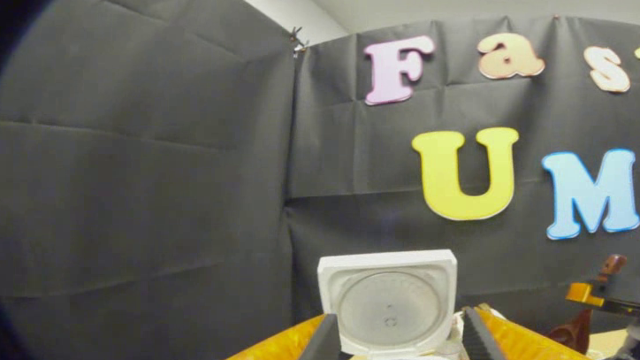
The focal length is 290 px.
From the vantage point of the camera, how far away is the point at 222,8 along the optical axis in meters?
0.885

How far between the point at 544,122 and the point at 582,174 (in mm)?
239

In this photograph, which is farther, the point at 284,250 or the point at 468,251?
the point at 284,250

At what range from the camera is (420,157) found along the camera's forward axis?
0.909 m

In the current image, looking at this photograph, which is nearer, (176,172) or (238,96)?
(176,172)

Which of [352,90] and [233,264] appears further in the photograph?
[352,90]

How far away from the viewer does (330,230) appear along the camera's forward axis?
102.3 centimetres

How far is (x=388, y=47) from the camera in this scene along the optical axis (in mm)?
1062

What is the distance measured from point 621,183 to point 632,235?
0.681ft

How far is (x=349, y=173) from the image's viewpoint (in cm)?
102.9

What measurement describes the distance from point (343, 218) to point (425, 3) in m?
2.531

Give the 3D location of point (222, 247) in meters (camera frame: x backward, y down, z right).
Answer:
(-0.853, 0.234, -0.324)

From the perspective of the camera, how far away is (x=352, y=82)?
1.114 meters

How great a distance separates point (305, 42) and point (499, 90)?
104.9cm

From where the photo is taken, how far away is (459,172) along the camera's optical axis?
2.735 ft

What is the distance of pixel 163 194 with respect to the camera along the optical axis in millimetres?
711

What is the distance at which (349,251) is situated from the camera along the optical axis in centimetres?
97.1

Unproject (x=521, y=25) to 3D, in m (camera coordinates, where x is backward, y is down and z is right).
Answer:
(-0.766, -0.746, 0.744)

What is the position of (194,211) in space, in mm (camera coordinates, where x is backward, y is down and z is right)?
(-792, 100, -386)

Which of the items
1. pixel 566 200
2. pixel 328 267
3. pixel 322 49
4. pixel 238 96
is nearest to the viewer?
pixel 328 267

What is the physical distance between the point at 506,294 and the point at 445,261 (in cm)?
49.9

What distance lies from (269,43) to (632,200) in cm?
159.8

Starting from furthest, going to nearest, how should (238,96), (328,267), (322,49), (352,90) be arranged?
(322,49), (352,90), (238,96), (328,267)
